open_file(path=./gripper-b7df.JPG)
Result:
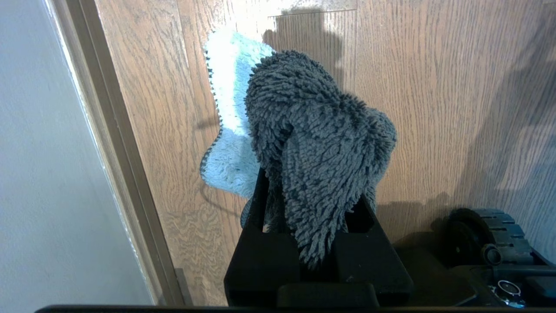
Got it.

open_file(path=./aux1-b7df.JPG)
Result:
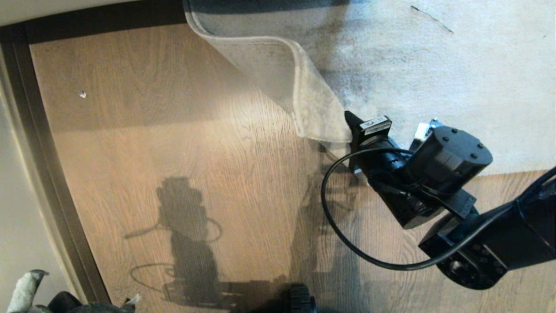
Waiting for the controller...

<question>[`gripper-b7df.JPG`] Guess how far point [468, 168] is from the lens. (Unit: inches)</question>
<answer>20.8 in.</answer>
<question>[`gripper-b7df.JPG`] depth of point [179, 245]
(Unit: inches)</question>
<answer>24.9 in.</answer>
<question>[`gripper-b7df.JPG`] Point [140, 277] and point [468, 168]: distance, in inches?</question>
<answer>26.5 in.</answer>
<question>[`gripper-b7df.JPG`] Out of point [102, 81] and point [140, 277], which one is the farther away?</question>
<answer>Point [140, 277].</answer>
